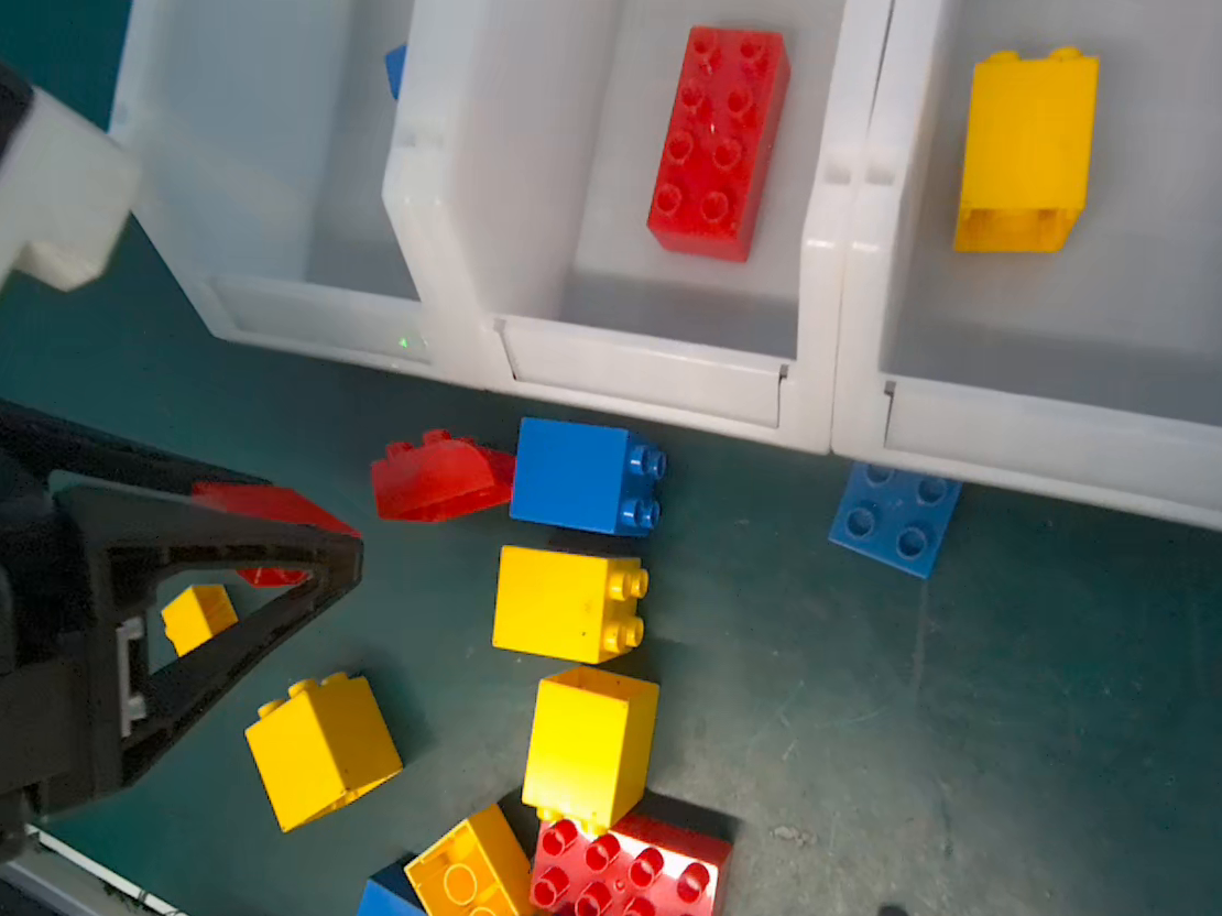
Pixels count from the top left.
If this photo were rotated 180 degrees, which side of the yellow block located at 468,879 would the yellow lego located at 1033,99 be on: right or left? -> Left
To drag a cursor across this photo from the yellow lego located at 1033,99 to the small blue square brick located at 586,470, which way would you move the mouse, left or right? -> Left
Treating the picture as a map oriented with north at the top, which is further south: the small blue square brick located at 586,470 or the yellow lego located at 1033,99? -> The small blue square brick
